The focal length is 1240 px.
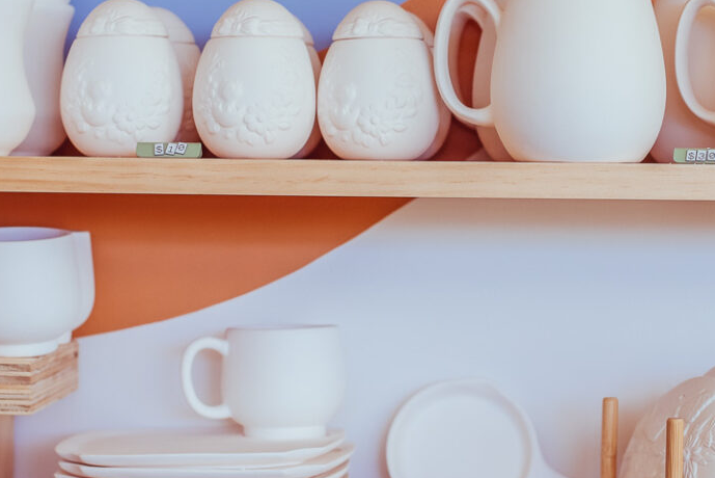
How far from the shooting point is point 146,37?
1.13 metres

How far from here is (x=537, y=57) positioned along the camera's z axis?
103cm

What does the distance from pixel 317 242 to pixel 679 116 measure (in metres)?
0.41

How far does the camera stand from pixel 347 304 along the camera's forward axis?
132 centimetres

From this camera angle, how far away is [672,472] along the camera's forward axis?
1063 mm

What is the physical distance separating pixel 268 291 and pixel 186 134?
0.68ft

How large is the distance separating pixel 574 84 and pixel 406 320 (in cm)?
39

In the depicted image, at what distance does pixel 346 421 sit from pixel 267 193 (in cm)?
35

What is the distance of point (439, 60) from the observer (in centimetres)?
109

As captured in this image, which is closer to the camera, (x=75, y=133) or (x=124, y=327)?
(x=75, y=133)

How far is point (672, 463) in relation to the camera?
1060 mm

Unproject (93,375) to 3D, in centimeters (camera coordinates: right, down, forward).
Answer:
(-28, 15, 135)

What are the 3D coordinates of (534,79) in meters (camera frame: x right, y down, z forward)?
(0.15, -0.13, 1.03)

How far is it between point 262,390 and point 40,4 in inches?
17.1

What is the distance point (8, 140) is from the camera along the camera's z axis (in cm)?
115

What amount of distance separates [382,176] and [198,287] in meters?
0.36

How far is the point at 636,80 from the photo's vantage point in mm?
1033

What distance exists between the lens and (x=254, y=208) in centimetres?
132

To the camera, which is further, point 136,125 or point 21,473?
point 21,473

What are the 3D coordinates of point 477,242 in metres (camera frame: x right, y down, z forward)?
(0.13, 0.00, 1.31)
